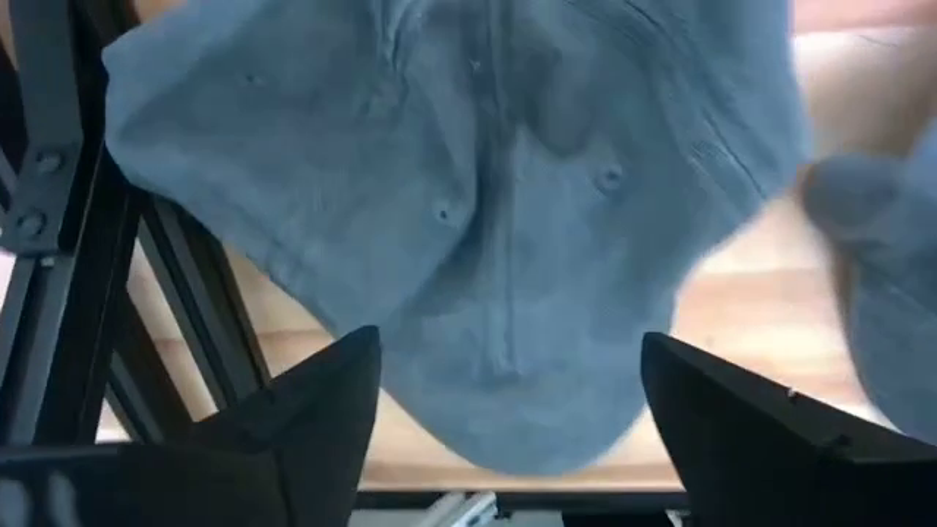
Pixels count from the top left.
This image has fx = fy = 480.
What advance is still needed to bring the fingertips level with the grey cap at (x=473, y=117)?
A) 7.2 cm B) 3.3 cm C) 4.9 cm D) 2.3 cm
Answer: C
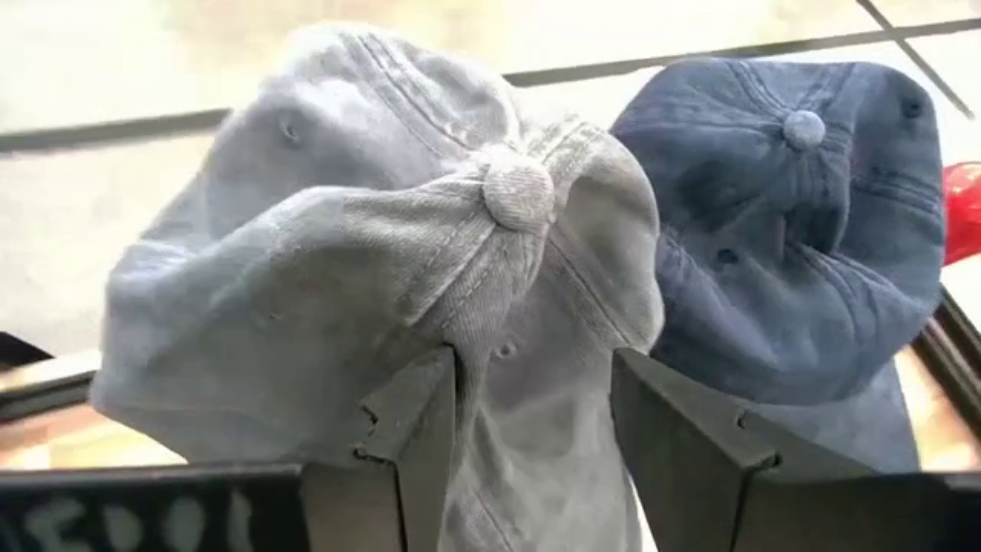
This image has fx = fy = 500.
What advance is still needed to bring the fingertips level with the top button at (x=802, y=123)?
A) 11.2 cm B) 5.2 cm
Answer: A
